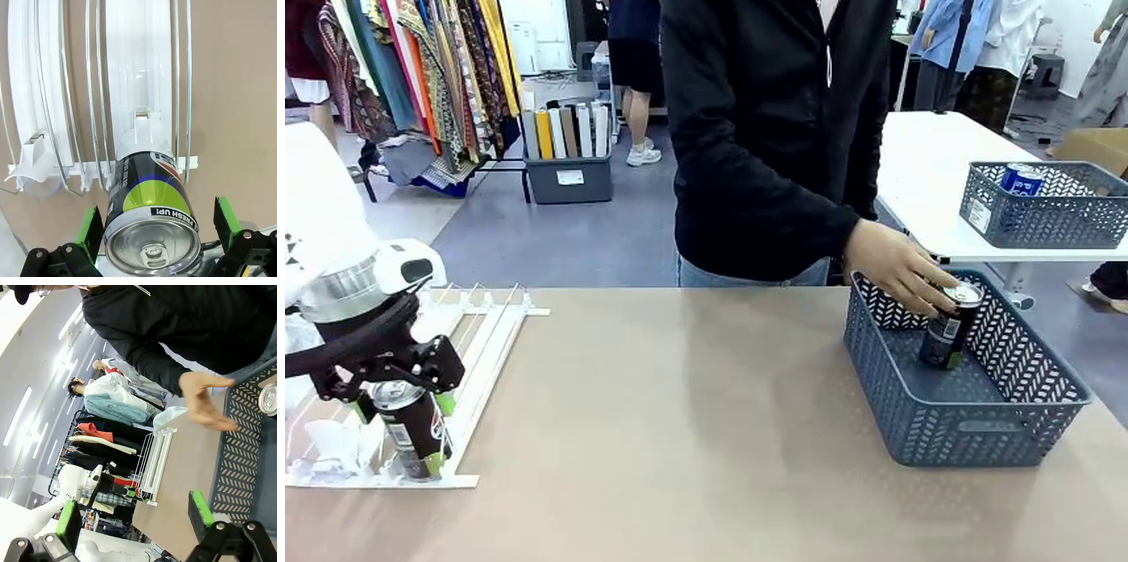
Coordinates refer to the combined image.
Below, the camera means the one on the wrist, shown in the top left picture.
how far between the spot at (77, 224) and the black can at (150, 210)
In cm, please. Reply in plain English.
Straight-line distance, the spot at (77, 224) to the black can at (150, 210): 23.9 cm.

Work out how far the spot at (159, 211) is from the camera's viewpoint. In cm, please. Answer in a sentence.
The estimated depth of the spot at (159, 211) from the camera is 9.6 cm.

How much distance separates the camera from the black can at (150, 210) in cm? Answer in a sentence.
Along the camera's viewing axis, the black can at (150, 210) is 9.6 cm out.

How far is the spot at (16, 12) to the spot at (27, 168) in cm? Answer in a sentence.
Measured in 3D, the distance from the spot at (16, 12) to the spot at (27, 168) is 17.1 cm.

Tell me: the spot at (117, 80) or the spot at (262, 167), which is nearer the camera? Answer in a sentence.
The nearer to the camera, of the spot at (117, 80) and the spot at (262, 167), is the spot at (117, 80).

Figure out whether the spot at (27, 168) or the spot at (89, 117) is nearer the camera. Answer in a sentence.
Comparing the spot at (89, 117) with the spot at (27, 168), the nearer to the camera is the spot at (27, 168).

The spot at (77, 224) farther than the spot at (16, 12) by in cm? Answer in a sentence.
From the viewpoint, the spot at (77, 224) is farther than the spot at (16, 12) by approximately 11.6 cm.

